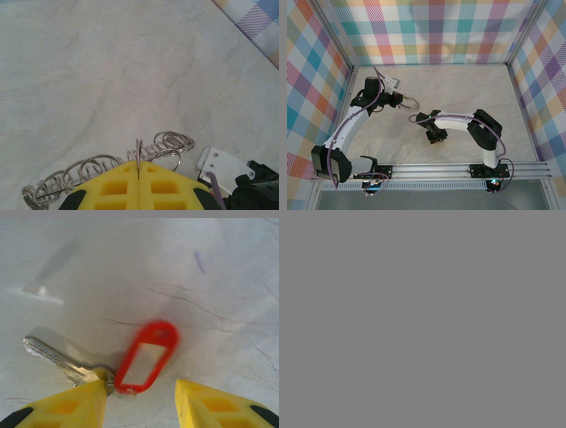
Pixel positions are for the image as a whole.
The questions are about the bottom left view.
which direction should the robot hand go, and how much, to face the oval red tag near <159, 333> straight on Answer: 0.9 centimeters to the right, then 3.2 centimeters up.
